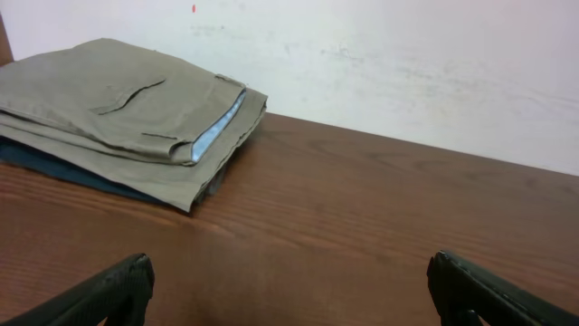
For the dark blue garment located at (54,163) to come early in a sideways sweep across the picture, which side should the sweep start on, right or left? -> left
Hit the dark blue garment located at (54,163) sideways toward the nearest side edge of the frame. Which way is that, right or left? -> left
